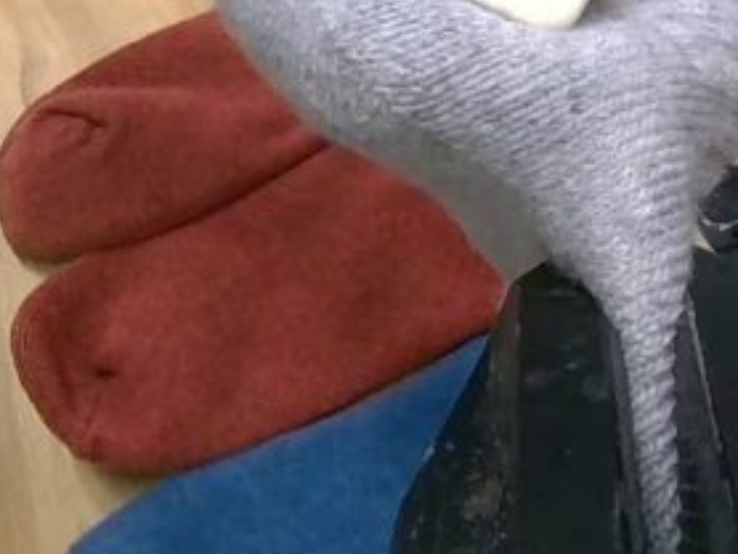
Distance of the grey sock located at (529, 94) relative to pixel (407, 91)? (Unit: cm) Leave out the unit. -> 1.1
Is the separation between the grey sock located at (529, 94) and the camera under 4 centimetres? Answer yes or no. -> No.
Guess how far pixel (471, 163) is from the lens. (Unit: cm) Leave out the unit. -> 9.1
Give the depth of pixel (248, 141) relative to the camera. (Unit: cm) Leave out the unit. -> 33.8
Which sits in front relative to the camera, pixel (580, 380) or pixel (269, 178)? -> pixel (580, 380)
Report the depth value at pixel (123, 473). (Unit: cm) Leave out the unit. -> 29.3
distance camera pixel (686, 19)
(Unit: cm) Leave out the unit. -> 9.6
